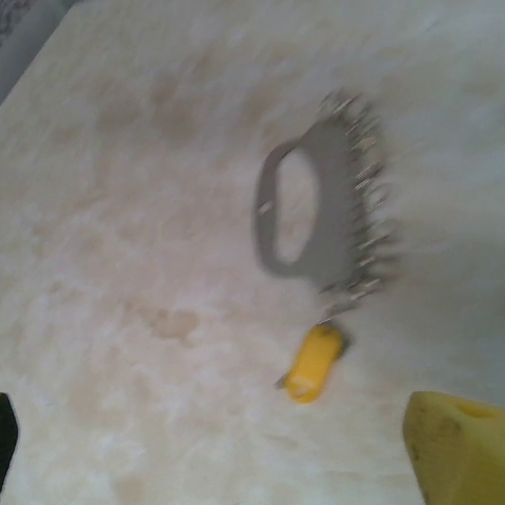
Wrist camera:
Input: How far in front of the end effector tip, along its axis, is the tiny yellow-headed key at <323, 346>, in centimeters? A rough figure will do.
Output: 13 cm or so.
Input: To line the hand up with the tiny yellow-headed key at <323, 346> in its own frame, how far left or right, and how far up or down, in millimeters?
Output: Go 70 mm right and 84 mm down.
